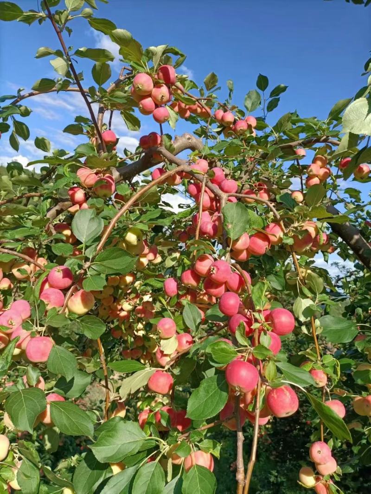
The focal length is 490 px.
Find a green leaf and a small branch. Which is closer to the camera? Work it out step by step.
Green leaf: pixel (118, 441), depth ≈ 63.3 cm
Small branch: pixel (105, 377), depth ≈ 79.1 cm
Compare the depths: 63.3 < 79.1
Closer to the camera: green leaf
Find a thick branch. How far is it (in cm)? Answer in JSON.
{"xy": [148, 155], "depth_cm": 98.4}
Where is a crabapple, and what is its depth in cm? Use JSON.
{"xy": [282, 402], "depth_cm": 59.5}
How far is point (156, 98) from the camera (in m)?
0.838
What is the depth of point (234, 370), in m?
0.570
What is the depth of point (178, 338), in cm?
72.8
